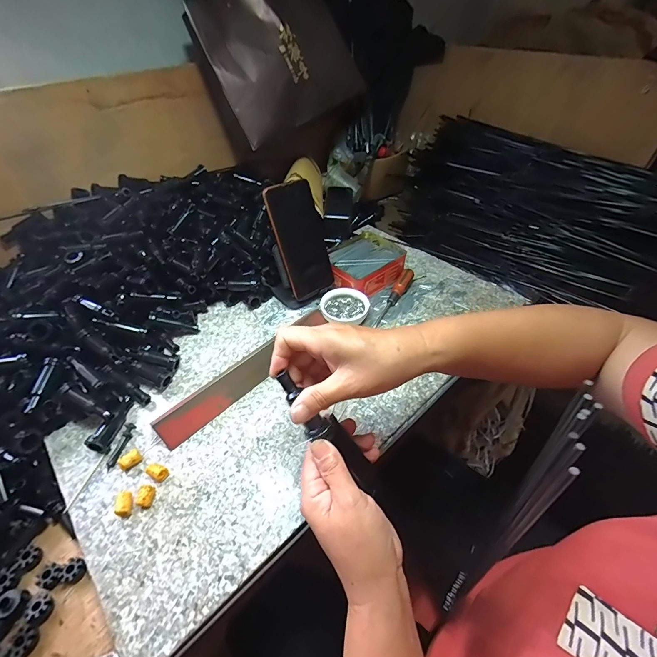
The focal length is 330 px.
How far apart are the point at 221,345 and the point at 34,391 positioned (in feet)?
0.70

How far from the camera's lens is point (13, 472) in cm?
34.5

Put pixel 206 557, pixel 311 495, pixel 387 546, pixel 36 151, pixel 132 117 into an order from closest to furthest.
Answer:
pixel 387 546 → pixel 311 495 → pixel 206 557 → pixel 36 151 → pixel 132 117

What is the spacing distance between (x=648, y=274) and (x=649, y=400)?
1.225ft

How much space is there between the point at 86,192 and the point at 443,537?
766 millimetres

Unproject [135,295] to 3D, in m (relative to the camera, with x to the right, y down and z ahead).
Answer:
(-0.280, -0.048, 0.484)

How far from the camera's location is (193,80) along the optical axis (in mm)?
603

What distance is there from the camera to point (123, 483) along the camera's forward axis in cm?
35.2

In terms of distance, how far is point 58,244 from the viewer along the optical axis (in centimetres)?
49.4

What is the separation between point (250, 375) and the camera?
442 mm

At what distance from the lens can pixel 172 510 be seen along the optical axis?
1.090 feet

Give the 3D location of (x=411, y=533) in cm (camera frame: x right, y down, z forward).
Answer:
(11.4, 27.9, 45.4)

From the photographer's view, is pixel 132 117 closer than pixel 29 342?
No

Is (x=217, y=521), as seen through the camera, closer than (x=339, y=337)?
No

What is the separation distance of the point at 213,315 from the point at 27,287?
25.6cm

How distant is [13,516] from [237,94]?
0.65 meters

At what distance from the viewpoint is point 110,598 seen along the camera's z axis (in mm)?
284

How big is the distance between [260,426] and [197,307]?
24.0 centimetres

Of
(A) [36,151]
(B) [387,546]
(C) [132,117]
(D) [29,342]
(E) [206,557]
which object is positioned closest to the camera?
(B) [387,546]

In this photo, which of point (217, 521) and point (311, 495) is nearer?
point (311, 495)

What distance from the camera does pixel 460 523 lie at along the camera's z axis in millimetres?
467

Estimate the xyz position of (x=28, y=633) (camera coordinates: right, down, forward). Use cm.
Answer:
(-25.2, 25.7, 28.0)

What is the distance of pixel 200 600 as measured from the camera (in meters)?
0.28
